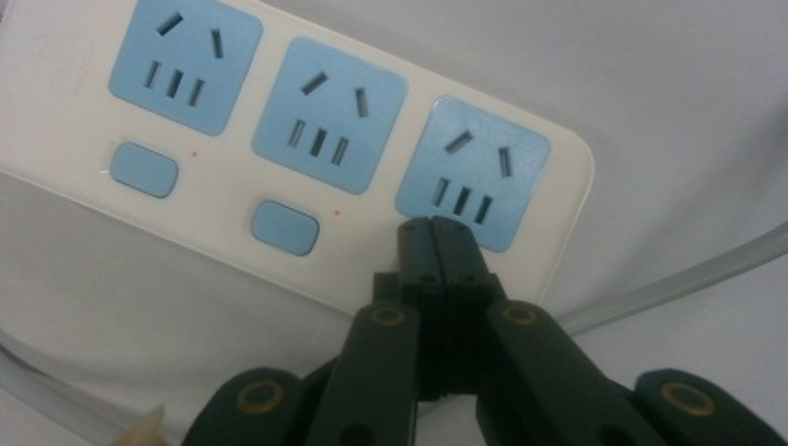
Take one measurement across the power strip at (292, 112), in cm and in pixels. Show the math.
Physical size ≈ 6.8 cm
Edges: (230, 263), (326, 30)
Size in the image = √((326 - 230)² + (263 - 30)²) = 252 px
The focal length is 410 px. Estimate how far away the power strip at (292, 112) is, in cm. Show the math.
Depth = focal length × physical size / size in the image = 410 × 6.8 / 252 = 11.1 cm
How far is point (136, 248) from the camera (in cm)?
13.8
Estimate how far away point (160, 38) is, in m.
0.107
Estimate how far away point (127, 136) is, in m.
0.108
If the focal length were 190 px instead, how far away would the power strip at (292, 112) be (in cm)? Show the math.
Depth = focal length × physical size / size in the image = 190 × 6.8 / 252 = 5.1 cm
